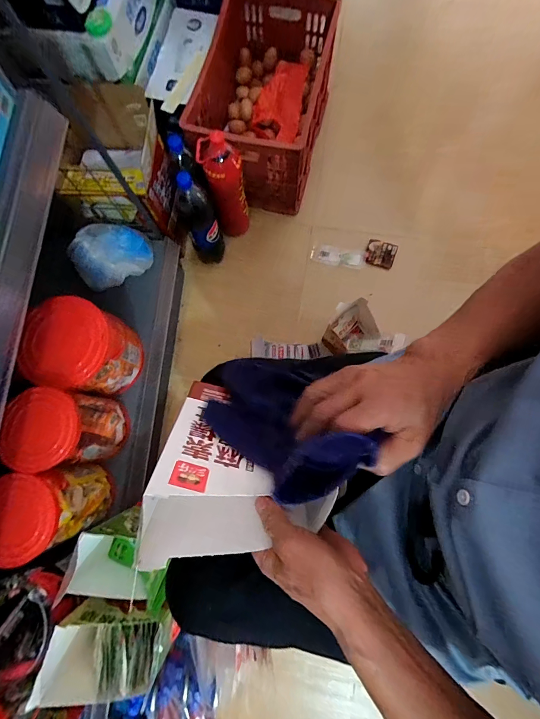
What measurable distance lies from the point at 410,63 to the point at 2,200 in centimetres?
129.4

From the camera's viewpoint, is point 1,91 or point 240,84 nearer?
point 1,91

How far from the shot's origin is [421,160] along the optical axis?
3.583ft

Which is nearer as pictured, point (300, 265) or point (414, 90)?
point (300, 265)

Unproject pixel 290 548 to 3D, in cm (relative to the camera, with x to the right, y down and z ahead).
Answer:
(1.7, 15.5, 27.4)

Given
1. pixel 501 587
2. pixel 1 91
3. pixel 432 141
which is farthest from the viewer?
pixel 432 141

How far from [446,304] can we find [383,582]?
2.455 ft

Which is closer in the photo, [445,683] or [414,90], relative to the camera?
[445,683]

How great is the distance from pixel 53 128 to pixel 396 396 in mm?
604

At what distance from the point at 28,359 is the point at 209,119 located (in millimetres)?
745

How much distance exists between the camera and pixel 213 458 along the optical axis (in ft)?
0.906

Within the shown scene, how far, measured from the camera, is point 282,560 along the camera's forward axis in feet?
0.897

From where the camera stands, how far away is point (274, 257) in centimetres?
98.8

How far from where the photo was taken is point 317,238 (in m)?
1.002

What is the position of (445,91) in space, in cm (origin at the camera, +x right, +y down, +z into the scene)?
(60.8, -92.7, 115.5)

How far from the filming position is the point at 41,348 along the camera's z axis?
0.565m

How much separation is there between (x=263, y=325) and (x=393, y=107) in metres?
0.986

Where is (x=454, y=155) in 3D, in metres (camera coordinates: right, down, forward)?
(0.601, -0.665, 1.090)

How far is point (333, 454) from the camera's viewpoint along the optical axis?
9.13 inches

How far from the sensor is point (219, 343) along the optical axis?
0.917 metres

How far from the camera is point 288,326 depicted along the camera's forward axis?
90.6 cm

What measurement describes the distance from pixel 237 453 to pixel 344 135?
145.1cm

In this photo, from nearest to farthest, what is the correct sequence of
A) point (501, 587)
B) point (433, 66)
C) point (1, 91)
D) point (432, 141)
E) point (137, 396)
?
point (501, 587)
point (1, 91)
point (137, 396)
point (433, 66)
point (432, 141)
